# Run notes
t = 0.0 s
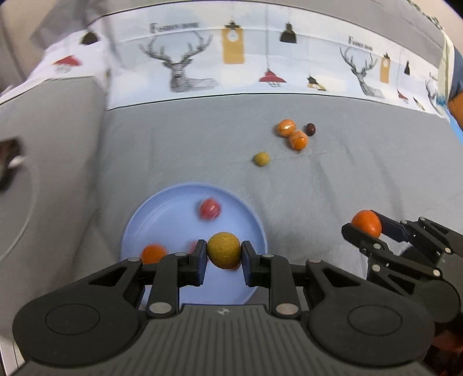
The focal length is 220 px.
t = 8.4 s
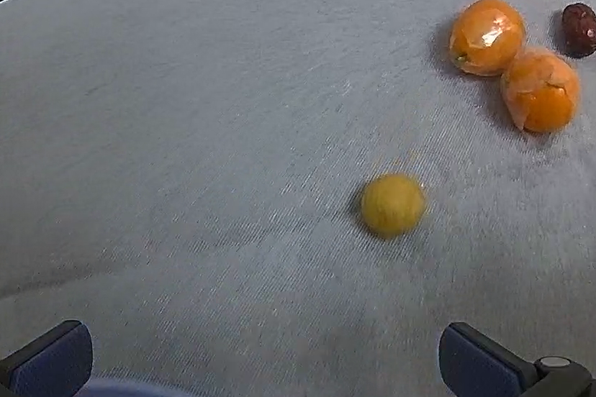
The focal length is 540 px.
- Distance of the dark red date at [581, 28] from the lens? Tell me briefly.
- 9.3 inches.
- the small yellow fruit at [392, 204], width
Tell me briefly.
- Around 1.2 inches, I'd say.
